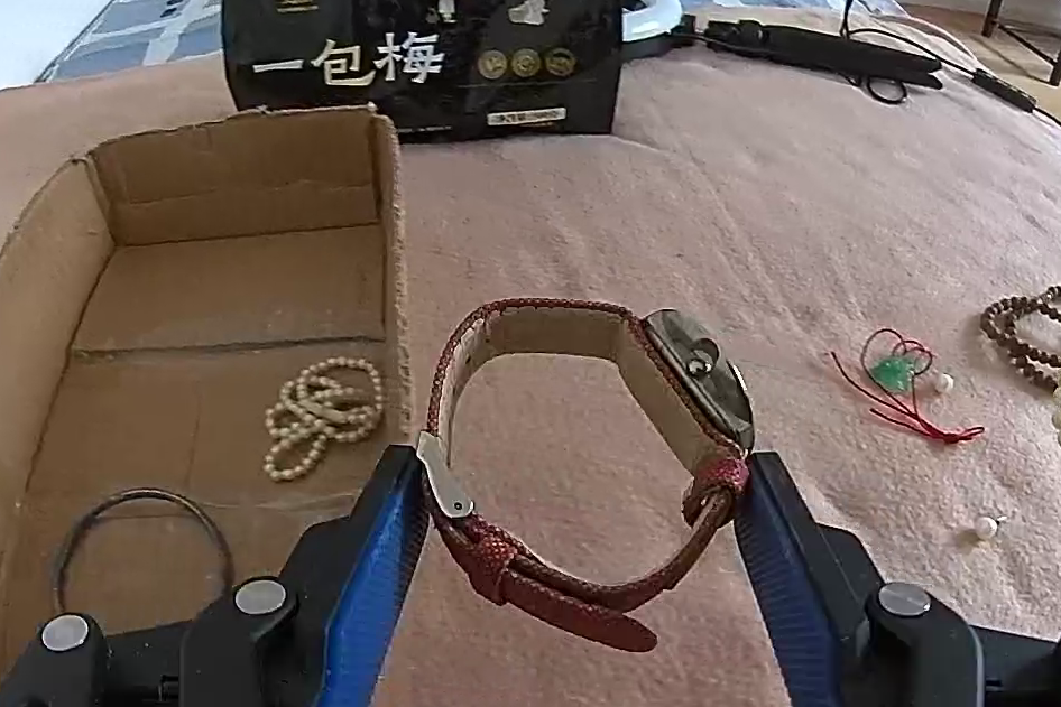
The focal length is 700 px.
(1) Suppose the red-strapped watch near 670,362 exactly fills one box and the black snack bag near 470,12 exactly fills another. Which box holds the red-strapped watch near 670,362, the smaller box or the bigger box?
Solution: the smaller box
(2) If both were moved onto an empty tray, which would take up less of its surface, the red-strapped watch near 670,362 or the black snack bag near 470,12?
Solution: the red-strapped watch
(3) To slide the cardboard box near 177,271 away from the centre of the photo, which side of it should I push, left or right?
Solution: right
